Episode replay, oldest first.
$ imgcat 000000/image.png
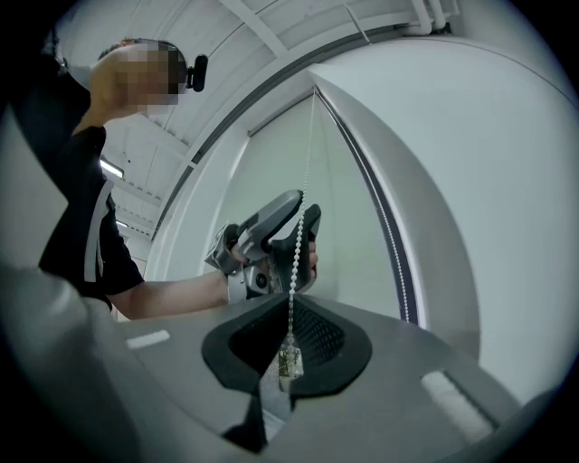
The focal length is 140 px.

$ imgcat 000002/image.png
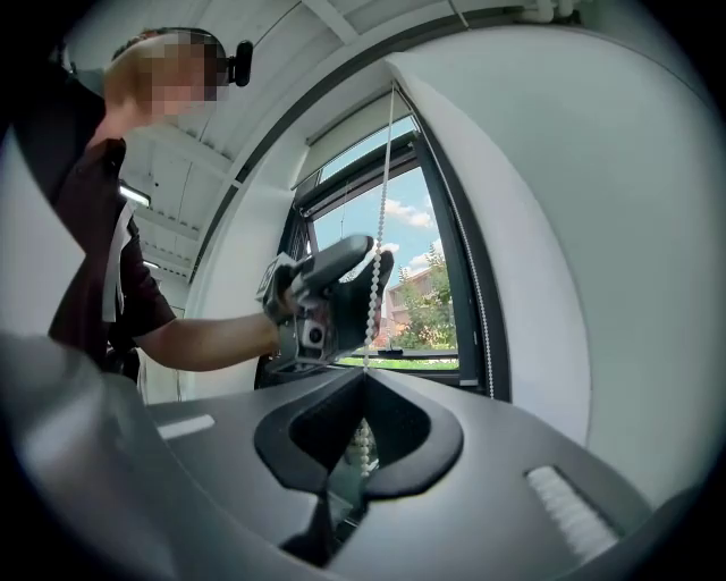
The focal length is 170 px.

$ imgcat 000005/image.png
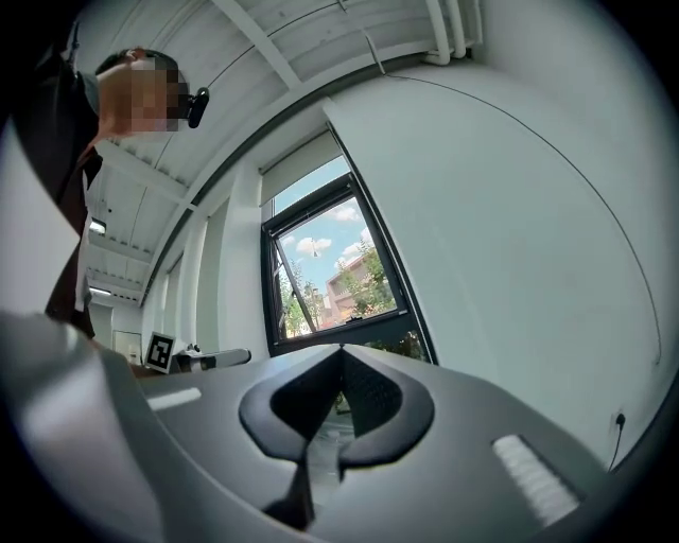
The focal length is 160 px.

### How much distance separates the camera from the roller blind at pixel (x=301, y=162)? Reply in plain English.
Along the camera's viewing axis, the roller blind at pixel (x=301, y=162) is 39 inches out.

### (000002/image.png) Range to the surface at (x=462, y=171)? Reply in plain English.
The range from the camera to the surface at (x=462, y=171) is 13 inches.

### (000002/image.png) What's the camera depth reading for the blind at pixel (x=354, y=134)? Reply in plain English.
Along the camera's viewing axis, the blind at pixel (x=354, y=134) is 26 inches out.

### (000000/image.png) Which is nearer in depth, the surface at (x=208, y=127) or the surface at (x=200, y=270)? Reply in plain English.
In the comparison between the surface at (x=208, y=127) and the surface at (x=200, y=270), the closer to the camera is the surface at (x=200, y=270).

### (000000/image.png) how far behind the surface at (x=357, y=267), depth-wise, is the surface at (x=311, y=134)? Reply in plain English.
Relative to the camera, the surface at (x=311, y=134) is deeper than the surface at (x=357, y=267) by 11 inches.

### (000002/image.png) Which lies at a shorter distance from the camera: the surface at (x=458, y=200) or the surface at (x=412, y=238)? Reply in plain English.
Comparing how far the surface at (x=458, y=200) and the surface at (x=412, y=238) are from the camera, the nearer is the surface at (x=458, y=200).

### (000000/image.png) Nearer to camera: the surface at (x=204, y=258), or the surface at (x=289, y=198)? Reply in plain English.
Looking at the surface at (x=204, y=258) and the surface at (x=289, y=198), the camera sits closer to the surface at (x=289, y=198).

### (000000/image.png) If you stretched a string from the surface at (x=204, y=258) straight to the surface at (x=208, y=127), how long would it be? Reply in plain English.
The estimated distance from the surface at (x=208, y=127) to the surface at (x=204, y=258) is 53 inches.

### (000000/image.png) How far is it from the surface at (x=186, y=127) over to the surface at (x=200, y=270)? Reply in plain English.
The surface at (x=186, y=127) and the surface at (x=200, y=270) are 68 inches apart.

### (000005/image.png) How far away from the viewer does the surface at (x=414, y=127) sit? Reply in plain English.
The surface at (x=414, y=127) lies at roughly 19 inches from the camera.

